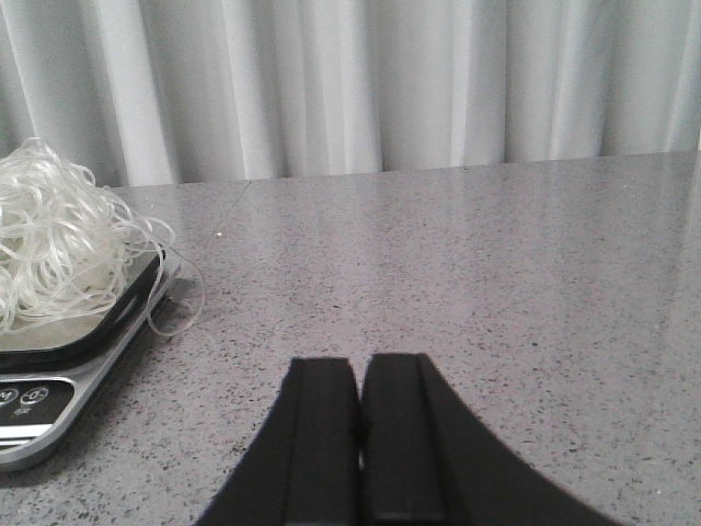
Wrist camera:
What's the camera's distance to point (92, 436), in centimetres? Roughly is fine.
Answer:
26 centimetres
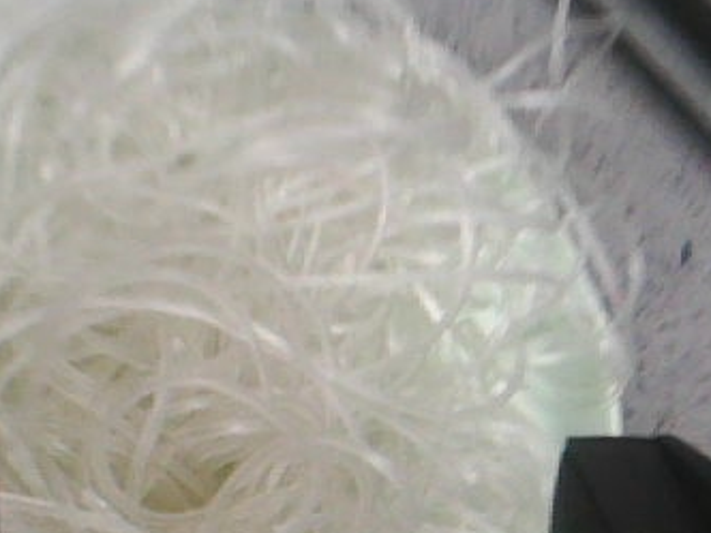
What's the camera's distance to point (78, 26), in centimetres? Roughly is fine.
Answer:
23 centimetres
